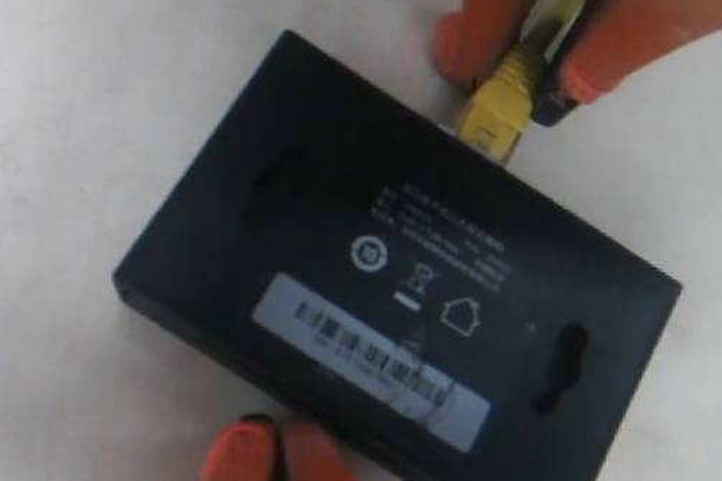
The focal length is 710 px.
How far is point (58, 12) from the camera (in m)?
0.14
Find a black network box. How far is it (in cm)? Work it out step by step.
Position in the image: (337, 251)
Opposite edges: (196, 159), (616, 431)
Span in the image = √((616 - 196)² + (431 - 159)²) = 500 px
Real span ≈ 8.2 cm
Depth = focal length · real span / span in the image = 710 · 8.2 / 500 = 11.6 cm
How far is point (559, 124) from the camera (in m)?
0.15
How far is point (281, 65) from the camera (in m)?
0.12
